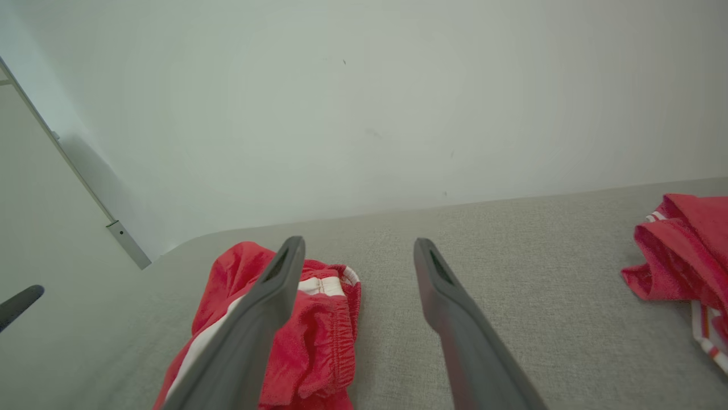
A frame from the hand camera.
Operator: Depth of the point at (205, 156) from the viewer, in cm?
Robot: 82.3 centimetres, roughly.
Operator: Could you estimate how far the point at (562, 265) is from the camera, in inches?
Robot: It's roughly 9.2 inches from the lens.
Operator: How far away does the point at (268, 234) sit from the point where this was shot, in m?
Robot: Its depth is about 0.499 metres.
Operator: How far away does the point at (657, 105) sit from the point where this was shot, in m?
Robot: I'd say 0.438 metres.
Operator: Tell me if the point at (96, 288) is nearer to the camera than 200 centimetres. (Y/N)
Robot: Y
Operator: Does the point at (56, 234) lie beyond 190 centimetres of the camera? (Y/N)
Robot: N
